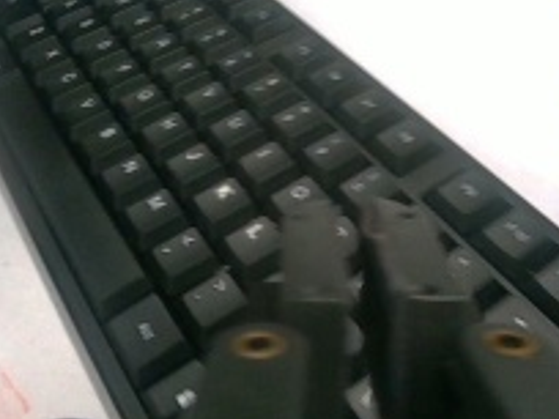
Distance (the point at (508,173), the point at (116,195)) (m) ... 0.133
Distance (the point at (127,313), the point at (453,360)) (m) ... 0.109
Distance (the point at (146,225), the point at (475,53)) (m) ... 0.158
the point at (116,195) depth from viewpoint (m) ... 0.188
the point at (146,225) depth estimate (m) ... 0.178
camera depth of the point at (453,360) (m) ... 0.072
